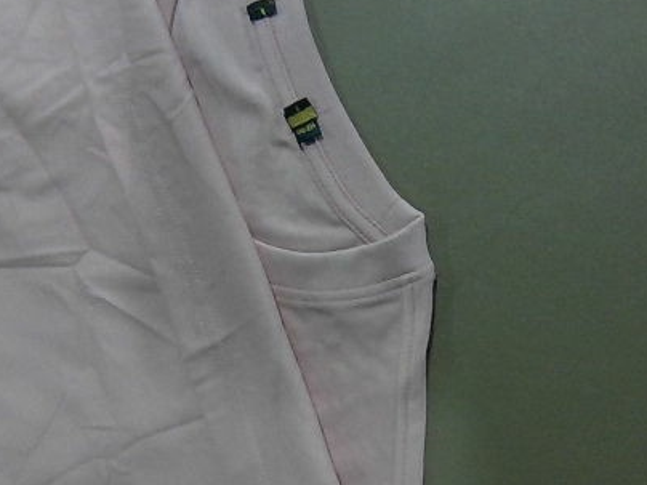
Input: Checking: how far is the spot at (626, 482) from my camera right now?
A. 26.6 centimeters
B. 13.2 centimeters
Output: A
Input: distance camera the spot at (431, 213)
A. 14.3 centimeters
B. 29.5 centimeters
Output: B
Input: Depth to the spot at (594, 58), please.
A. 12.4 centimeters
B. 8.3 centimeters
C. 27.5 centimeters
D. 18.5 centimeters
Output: C
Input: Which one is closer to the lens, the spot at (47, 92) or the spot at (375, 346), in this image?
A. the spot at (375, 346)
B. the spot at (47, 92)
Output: A
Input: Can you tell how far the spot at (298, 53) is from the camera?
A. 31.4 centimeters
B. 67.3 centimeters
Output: A
